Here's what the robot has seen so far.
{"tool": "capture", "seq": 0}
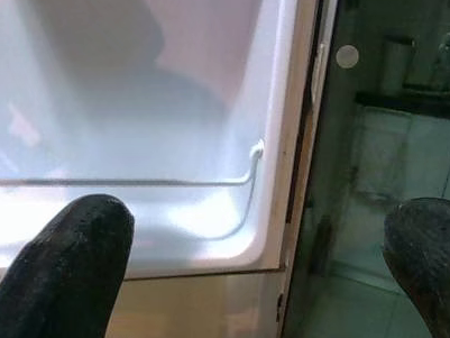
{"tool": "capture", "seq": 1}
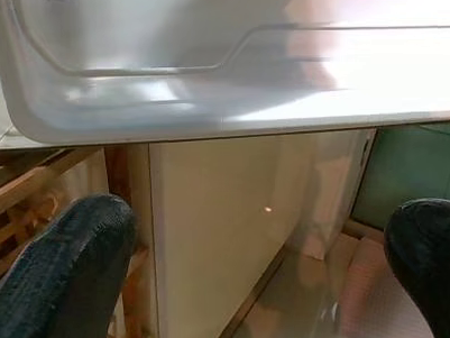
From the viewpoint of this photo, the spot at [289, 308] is 93.1 cm away.
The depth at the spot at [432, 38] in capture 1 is 27.8 cm.
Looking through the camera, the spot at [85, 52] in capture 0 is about 27.6 cm away.
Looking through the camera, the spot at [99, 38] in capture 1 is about 26.2 cm away.
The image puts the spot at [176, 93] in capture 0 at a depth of 29.1 cm.
